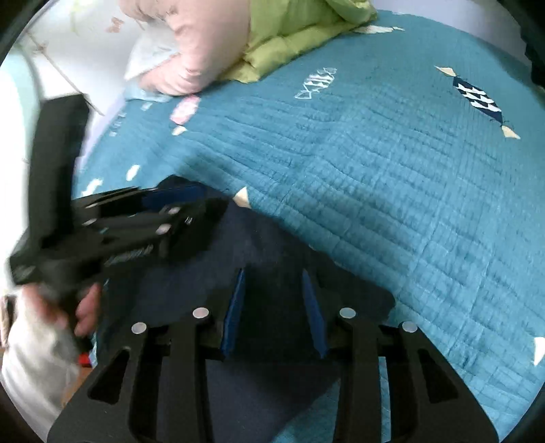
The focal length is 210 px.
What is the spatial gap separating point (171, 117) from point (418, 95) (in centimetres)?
44.3

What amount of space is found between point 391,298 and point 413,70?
1.021ft

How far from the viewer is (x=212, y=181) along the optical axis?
0.23 meters

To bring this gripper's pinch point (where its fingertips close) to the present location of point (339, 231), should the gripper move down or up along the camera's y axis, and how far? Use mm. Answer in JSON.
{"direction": "up", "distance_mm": 30}

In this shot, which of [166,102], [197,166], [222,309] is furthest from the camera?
[166,102]

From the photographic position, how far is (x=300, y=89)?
248 millimetres

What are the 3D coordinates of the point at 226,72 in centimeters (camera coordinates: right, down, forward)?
(-8.7, -28.6, 32.0)

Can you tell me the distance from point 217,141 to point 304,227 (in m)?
0.17

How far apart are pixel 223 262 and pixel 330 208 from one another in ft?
0.31

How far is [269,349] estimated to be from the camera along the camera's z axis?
0.12 m

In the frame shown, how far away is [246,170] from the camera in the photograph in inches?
8.53

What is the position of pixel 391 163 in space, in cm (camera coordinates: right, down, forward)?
(10.5, -5.2, 15.8)

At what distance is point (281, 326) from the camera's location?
4.74 inches

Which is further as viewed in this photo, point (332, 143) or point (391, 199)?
point (332, 143)

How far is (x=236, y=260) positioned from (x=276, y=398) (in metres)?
0.10

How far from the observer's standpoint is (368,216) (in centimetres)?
15.1

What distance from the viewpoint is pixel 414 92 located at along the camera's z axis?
0.583 feet

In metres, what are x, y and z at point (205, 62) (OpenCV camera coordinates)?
(-0.108, -0.260, 0.258)

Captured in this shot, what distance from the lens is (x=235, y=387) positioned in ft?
0.36

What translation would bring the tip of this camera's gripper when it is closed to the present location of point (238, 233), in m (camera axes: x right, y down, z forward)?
(-0.026, -0.028, 0.031)

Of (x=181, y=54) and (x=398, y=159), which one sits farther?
(x=181, y=54)

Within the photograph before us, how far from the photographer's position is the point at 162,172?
28.6 cm

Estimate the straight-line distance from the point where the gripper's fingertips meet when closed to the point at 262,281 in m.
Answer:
0.01

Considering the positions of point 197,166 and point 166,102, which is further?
point 166,102

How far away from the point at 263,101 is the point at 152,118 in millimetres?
355

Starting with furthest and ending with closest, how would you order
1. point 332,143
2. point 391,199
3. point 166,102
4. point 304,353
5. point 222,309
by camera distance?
point 166,102, point 332,143, point 391,199, point 304,353, point 222,309

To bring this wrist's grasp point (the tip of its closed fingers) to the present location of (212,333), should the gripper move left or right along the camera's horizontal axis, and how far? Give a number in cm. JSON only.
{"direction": "left", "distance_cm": 2.4}
